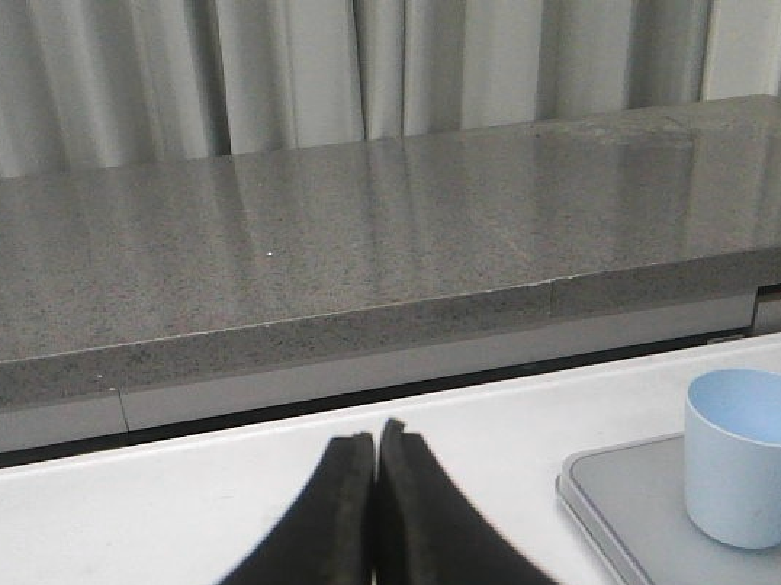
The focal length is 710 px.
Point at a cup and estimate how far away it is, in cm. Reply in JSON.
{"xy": [732, 471], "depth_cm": 38.2}
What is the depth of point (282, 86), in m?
1.11
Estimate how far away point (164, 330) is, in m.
0.58
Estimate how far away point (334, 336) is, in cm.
59.5
